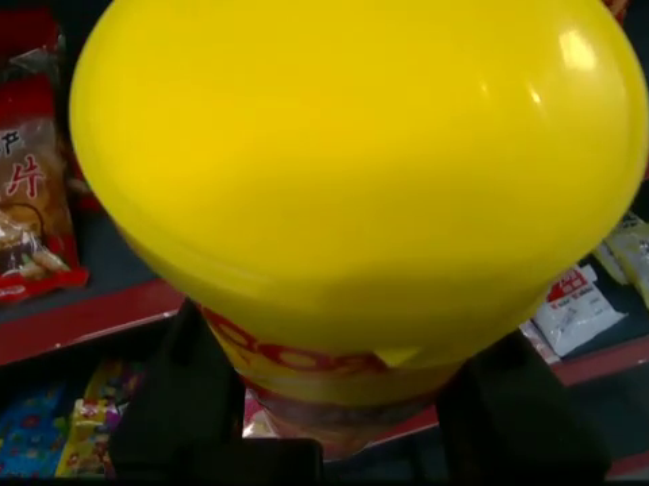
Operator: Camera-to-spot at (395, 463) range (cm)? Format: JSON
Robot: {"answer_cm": 100.0}
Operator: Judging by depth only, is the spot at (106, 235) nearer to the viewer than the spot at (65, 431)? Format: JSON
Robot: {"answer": true}
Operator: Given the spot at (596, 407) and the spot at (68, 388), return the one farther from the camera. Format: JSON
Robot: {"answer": "spot at (596, 407)"}
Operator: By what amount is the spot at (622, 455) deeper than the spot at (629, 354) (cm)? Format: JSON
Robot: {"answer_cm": 21.6}
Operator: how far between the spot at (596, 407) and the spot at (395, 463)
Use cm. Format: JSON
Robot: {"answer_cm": 47.3}
